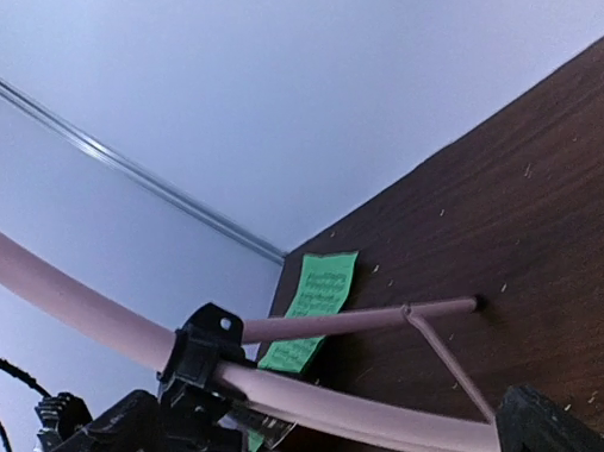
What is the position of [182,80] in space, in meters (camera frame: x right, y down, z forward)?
(-0.211, -0.251, 0.654)

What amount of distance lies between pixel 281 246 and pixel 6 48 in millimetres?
819

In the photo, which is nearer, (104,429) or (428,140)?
(104,429)

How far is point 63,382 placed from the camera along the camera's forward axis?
2.143 feet

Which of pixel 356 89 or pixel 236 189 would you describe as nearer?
pixel 356 89

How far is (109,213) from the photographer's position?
83.7cm

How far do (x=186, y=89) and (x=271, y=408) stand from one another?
0.635 metres

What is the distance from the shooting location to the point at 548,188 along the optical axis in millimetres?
381

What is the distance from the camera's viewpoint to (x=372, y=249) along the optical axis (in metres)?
0.653

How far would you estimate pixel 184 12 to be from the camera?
544mm

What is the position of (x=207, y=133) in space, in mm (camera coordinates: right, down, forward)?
(-181, -174, 746)

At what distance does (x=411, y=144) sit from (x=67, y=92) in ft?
2.369

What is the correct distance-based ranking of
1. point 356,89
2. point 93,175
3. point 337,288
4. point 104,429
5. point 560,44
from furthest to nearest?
point 93,175 > point 337,288 > point 356,89 > point 560,44 > point 104,429

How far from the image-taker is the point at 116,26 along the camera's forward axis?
590 millimetres

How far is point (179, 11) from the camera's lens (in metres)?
0.542

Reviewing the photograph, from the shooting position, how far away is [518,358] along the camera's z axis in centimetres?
32.0

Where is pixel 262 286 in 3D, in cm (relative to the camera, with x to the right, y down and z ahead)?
(-9.7, 14.8, 98.6)

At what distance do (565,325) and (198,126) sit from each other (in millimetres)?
673

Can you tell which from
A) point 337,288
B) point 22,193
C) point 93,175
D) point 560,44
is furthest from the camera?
point 93,175

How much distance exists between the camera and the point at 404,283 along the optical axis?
20.94 inches

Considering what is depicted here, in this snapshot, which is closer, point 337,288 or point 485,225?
point 485,225

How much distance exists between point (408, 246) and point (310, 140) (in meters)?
0.256

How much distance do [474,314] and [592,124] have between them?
25.0 cm
